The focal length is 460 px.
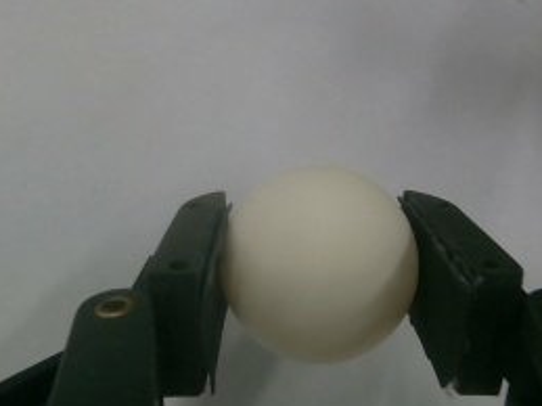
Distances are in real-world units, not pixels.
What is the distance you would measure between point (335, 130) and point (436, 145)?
0.043 m

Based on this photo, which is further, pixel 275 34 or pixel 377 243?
pixel 275 34

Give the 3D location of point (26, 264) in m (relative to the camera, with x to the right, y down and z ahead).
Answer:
(-0.071, 0.018, 0.130)

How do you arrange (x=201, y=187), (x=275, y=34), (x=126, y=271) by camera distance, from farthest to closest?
(x=275, y=34), (x=201, y=187), (x=126, y=271)

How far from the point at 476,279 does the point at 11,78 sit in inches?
6.75

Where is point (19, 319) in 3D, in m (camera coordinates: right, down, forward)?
(-0.068, 0.031, 0.122)

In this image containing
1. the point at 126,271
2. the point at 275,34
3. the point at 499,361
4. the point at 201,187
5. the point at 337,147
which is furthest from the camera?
the point at 275,34

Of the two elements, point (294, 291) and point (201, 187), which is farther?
point (201, 187)

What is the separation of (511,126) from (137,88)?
0.530 feet

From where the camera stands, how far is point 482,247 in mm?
69

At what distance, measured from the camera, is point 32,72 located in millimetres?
170

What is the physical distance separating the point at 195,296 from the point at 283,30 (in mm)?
171

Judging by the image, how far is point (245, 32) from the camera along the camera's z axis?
0.205 m

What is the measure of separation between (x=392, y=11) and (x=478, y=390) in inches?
8.34

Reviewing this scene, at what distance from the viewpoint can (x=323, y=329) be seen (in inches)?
2.77

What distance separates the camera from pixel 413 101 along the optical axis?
19.9cm

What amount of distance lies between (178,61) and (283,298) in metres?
0.143

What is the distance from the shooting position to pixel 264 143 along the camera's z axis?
0.171 metres

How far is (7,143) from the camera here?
0.151m

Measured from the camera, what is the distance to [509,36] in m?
0.242

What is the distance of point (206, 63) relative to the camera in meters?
0.189

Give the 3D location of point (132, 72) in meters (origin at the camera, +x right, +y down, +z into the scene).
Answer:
(-0.055, -0.052, 0.179)

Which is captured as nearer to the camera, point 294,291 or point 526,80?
point 294,291
